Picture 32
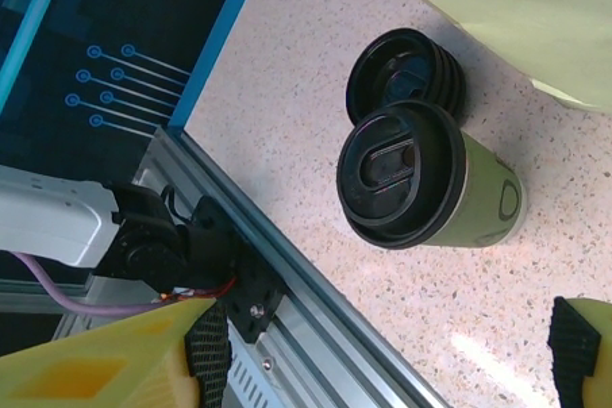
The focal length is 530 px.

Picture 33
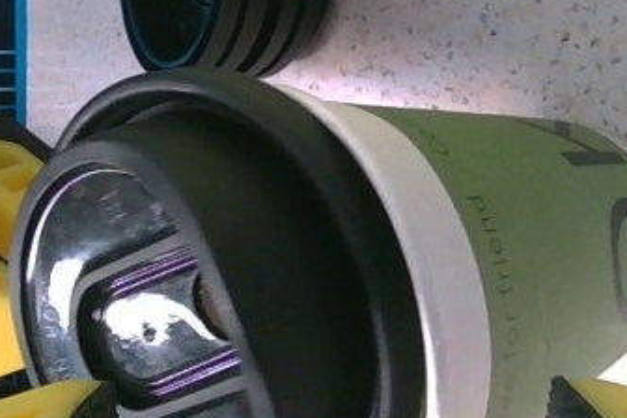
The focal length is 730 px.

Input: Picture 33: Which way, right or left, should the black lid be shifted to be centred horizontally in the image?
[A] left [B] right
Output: [B] right
